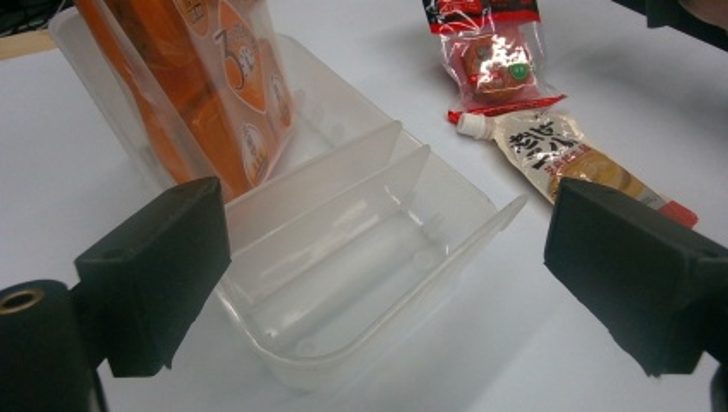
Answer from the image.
Query: Let me know the depth of point [589, 57]. In millimeters, please.
Result: Estimated at 423 millimeters.
Query: Which of these is closer to the viewer: point [340, 225] or point [586, 251]?
Result: Point [586, 251] is in front.
Query: How far is it from point [419, 72] over to point [680, 47] (millimeters)?
Result: It comes to 364 millimeters.
Query: Distance from point [467, 81] to point [589, 57] (millimeters)?
Result: About 192 millimeters, straight-line.
Query: Please tell me the depth of point [680, 47] as seen from the camera. In millimeters, please.
Result: Estimated at 465 millimeters.
Query: What depth does the camera see point [272, 45] at (millimeters)?
Result: 248 millimeters from the camera.
Query: How far does the camera sit from point [419, 72] (millimeters)?
Result: Somewhere near 364 millimeters.
